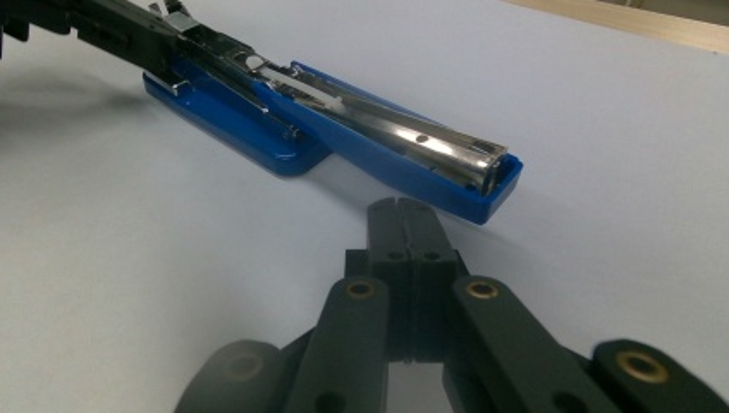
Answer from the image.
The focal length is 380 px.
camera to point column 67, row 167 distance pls about 17.8 cm
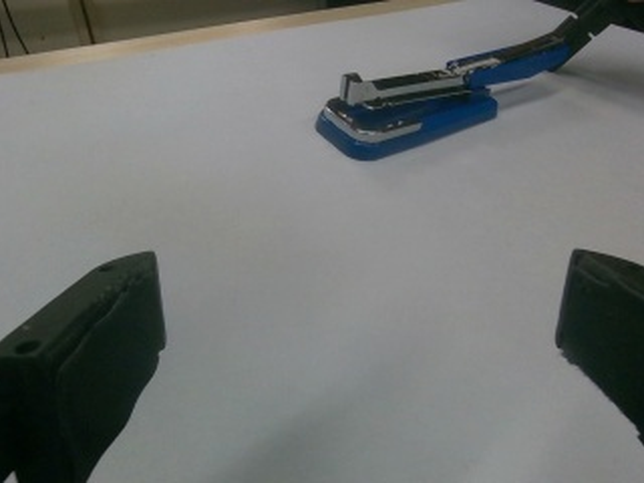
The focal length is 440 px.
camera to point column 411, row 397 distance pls about 15.8 cm
